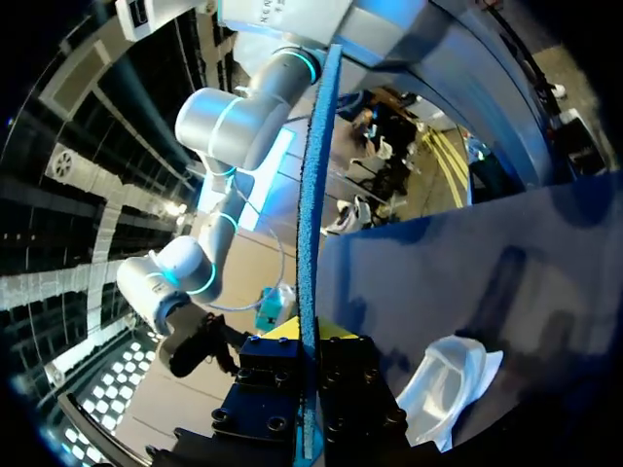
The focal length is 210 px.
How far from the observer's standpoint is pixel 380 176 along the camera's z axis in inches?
79.54

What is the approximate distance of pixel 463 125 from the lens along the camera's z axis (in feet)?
1.48

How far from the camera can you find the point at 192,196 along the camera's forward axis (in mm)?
5444

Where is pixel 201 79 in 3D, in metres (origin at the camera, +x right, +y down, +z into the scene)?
(-2.469, -3.608, 3.121)

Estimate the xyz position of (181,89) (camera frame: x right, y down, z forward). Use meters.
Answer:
(-2.897, -3.350, 3.045)

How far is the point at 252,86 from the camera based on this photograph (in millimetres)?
301

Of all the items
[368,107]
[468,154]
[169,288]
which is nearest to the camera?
[169,288]

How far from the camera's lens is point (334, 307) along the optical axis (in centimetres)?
69.4

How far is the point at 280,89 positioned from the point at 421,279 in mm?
468

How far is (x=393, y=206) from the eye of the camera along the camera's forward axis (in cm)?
195.0

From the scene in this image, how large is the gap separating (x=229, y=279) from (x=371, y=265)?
204.7 cm

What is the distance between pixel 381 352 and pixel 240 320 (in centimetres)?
230.3

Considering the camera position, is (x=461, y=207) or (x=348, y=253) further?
(x=348, y=253)

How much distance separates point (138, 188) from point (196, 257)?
5032 mm

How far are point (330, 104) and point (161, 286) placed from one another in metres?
0.36

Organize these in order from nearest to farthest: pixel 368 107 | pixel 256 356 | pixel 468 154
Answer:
pixel 256 356 < pixel 468 154 < pixel 368 107

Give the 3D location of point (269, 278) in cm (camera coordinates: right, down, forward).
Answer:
(-47.2, 46.8, 232.5)

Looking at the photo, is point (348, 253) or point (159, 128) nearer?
point (348, 253)

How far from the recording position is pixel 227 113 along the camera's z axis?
27.0 cm

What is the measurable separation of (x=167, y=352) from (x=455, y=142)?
2.07 m

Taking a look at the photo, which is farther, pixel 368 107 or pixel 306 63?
pixel 368 107

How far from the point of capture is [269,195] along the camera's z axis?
206.3 cm

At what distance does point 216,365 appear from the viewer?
203.4 centimetres
